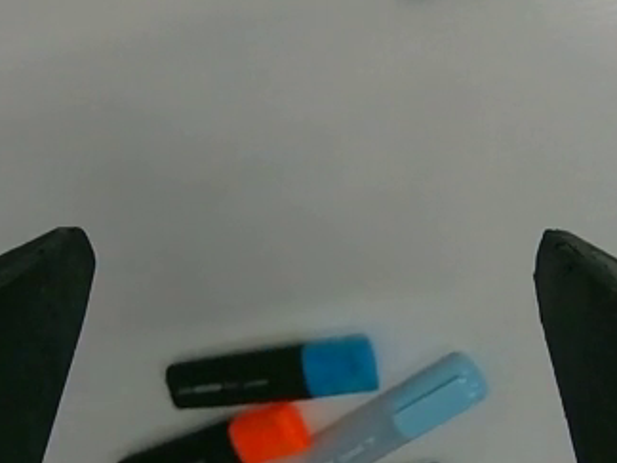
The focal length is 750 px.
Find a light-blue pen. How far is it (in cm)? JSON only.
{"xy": [450, 387], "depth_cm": 33.8}
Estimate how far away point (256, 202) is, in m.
0.352
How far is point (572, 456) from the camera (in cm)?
35.4
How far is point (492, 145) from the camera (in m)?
0.329
